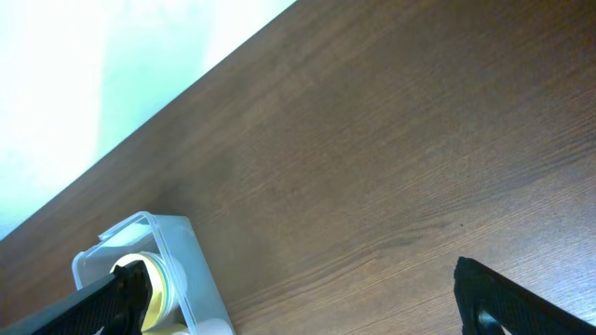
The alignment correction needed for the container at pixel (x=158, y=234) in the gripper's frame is 20.3 centimeters to the left and 20.3 centimeters down.
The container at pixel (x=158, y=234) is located 40.7 centimeters from the end effector's fingertips.
